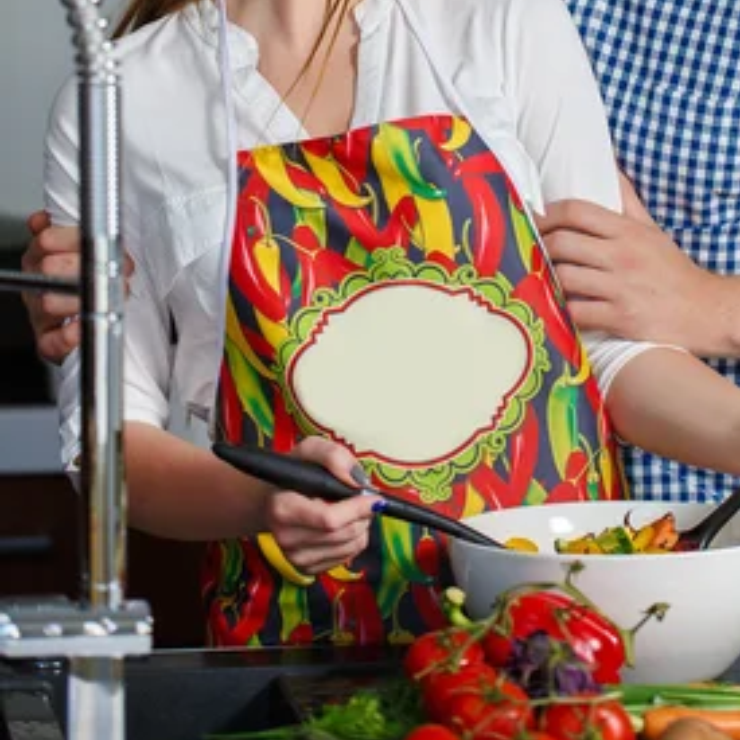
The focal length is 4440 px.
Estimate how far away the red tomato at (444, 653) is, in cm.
296.7
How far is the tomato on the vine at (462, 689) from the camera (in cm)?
292.3
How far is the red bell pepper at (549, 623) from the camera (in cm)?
297.5
